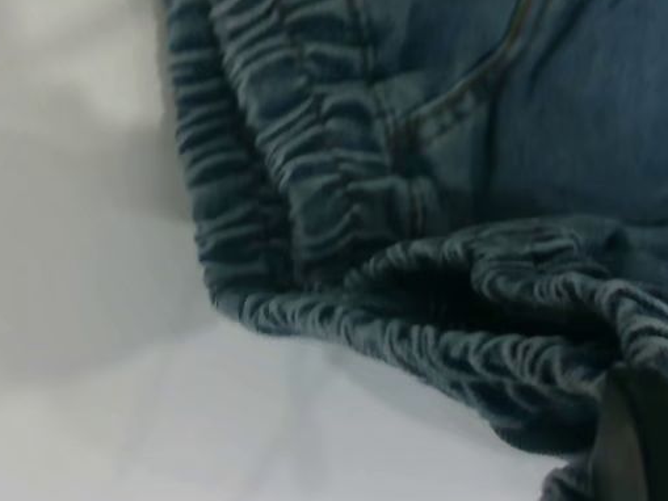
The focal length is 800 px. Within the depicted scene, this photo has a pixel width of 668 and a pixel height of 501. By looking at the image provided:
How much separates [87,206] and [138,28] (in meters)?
0.047

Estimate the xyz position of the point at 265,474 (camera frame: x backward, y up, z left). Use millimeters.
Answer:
(-251, -69, 21)

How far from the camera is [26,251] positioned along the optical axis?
0.678 ft

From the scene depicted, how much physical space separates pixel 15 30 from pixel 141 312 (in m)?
0.078

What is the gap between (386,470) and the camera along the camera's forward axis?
271 mm

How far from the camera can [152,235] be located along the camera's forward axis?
0.220 m

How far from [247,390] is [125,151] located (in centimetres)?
8.0

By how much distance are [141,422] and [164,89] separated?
9.3cm

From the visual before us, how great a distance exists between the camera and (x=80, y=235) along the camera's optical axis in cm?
21.2

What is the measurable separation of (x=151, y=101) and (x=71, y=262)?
0.047 m

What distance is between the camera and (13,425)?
0.706 feet

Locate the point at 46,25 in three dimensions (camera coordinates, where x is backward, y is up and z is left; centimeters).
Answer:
(-19.8, 5.4, 6.9)

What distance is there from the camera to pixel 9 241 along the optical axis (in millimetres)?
205

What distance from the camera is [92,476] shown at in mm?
228

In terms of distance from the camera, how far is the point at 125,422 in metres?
0.229

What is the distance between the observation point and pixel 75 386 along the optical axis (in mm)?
220

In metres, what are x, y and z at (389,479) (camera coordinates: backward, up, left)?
(-0.272, -0.078, -0.019)

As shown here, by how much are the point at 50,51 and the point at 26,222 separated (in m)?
0.042
